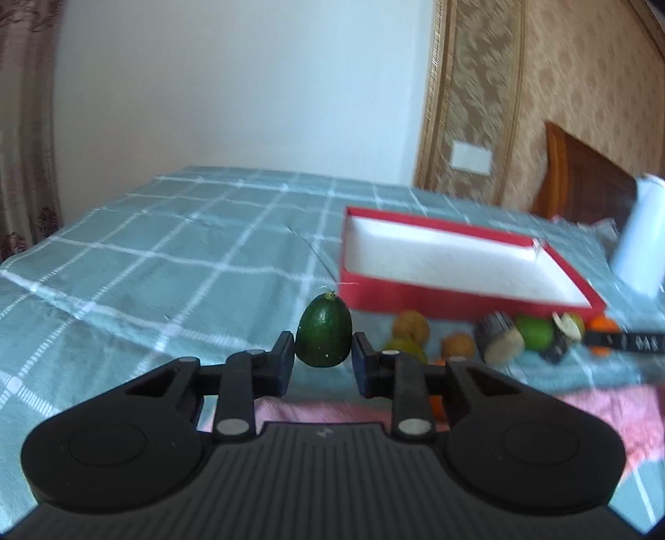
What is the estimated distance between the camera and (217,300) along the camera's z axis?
248 mm

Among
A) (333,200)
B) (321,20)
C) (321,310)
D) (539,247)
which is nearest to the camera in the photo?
(321,310)

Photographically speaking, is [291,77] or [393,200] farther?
[291,77]

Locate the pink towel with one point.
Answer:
(634, 419)

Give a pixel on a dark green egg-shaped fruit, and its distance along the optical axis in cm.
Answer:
(324, 341), 13.9 cm

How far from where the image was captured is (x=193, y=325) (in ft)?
0.704

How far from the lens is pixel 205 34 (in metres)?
0.679

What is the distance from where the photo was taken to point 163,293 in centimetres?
24.3

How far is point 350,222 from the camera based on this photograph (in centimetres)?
40.8

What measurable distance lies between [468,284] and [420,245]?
9.7cm

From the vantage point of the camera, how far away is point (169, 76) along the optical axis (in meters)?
0.714

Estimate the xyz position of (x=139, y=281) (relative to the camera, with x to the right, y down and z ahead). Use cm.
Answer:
(-17.3, 1.8, 25.4)

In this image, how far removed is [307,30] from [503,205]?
975 millimetres

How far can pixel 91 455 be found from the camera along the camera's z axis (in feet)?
0.128

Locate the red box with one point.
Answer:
(415, 293)

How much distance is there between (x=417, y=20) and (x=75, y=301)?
1123 millimetres

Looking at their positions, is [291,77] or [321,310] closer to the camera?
[321,310]

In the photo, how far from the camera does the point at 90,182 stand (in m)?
0.786

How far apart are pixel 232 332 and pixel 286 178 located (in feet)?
1.651

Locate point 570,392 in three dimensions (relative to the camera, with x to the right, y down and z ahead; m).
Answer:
(0.201, 0.106, 0.176)
